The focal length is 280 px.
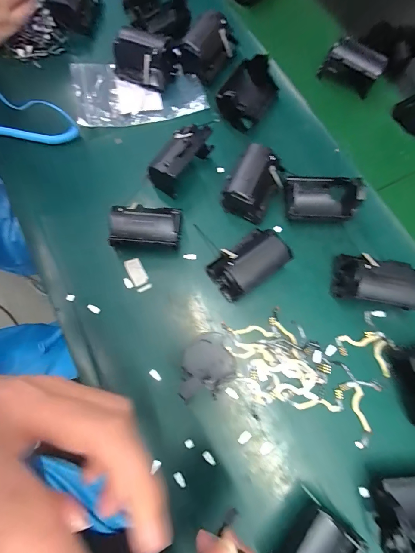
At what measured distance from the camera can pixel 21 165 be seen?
12.93 inches

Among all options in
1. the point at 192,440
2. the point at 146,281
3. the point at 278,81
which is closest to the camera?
the point at 192,440

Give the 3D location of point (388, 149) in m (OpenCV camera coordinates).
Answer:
(0.226, -0.159, 0.344)

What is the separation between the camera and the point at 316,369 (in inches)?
10.26

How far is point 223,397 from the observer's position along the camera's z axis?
10.03 inches

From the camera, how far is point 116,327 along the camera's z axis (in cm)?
27.2

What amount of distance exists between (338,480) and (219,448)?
0.354 ft

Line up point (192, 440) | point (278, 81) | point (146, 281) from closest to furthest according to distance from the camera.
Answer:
point (192, 440), point (146, 281), point (278, 81)

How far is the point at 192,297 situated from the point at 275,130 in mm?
229

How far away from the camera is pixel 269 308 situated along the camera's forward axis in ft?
0.910

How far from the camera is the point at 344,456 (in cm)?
24.6

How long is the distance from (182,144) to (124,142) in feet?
0.323

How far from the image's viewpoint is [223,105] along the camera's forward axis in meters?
0.326

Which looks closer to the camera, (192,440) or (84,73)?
(192,440)

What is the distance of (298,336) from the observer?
27.0 cm

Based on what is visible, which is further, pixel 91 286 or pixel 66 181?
pixel 66 181

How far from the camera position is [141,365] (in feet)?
0.864

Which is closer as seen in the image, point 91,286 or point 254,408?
point 254,408

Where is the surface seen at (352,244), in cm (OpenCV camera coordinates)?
(15.4, -3.3, 29.2)

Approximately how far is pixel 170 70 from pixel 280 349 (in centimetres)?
35.3

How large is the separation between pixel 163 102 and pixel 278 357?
0.324m

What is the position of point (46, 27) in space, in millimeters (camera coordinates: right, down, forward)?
(-212, -329, 363)

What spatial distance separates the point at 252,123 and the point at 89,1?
300 millimetres
